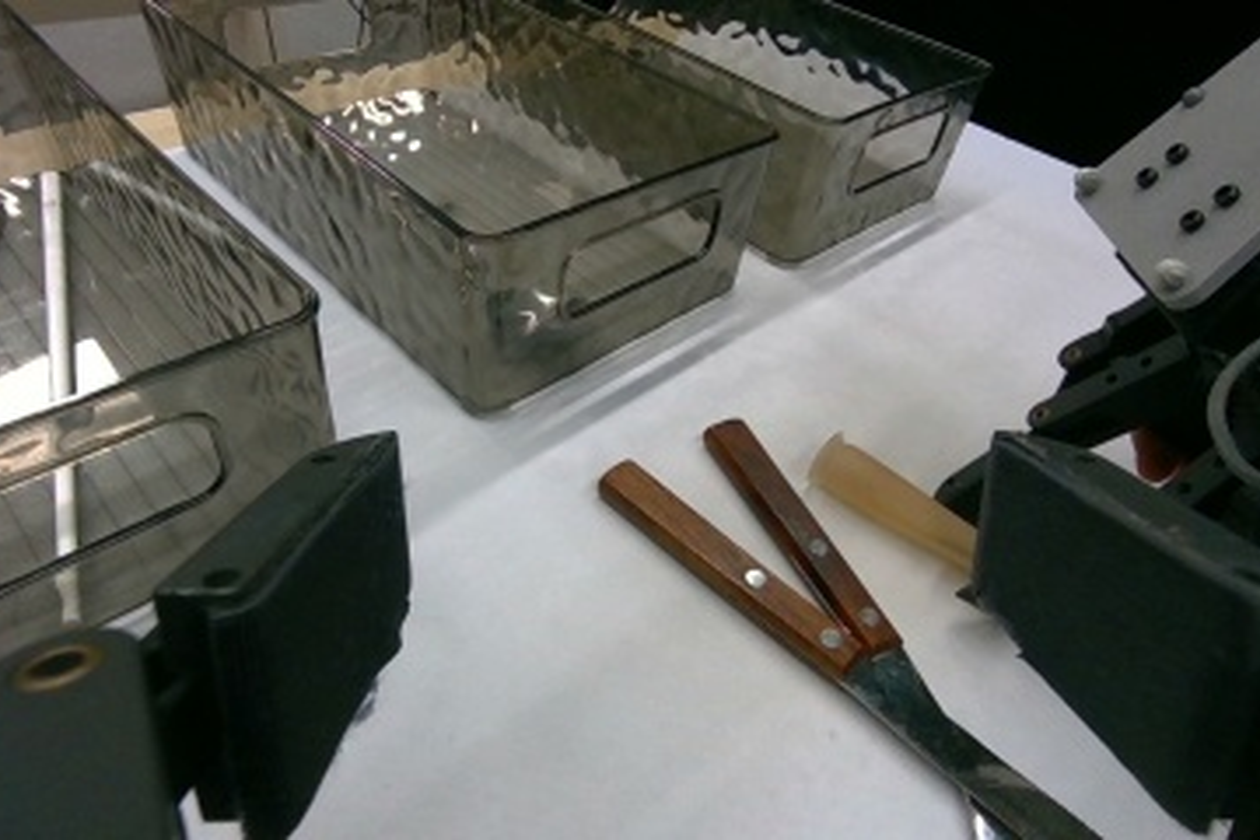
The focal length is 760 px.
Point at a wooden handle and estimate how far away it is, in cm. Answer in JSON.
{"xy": [631, 491], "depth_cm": 25.0}
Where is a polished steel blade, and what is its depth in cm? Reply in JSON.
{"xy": [887, 687], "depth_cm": 21.2}
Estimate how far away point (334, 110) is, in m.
0.437
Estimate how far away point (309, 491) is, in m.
0.082
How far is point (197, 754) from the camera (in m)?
0.067
